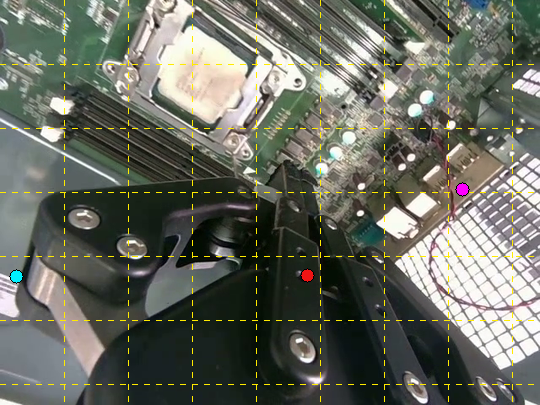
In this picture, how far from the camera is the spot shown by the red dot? 8.3cm
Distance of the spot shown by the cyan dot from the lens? 29.4cm
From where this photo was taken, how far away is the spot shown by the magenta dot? 20.1cm
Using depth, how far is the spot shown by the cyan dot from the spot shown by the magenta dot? 36.1cm
